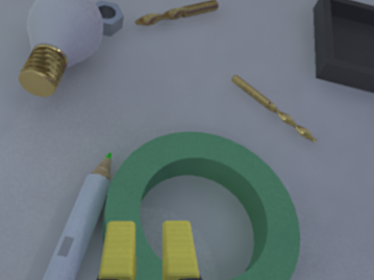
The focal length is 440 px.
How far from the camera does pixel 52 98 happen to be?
311 mm

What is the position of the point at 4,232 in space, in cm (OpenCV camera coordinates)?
(-10.6, 5.4, 25.4)

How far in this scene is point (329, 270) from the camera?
0.29 meters

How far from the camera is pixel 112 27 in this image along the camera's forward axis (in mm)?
347

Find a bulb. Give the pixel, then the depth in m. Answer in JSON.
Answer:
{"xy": [58, 37], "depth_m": 0.286}

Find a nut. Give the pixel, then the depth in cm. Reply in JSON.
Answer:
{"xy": [112, 13], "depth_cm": 36.0}

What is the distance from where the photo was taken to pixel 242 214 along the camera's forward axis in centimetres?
29.5

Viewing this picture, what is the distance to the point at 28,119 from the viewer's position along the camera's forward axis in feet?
0.97

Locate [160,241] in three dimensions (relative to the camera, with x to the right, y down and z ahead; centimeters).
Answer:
(-1.6, 6.1, 27.3)

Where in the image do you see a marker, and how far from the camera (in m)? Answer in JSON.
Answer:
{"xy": [63, 267], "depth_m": 0.236}

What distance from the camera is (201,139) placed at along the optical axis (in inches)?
11.43

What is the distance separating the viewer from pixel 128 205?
0.25 meters

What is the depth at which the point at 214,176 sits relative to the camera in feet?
0.98
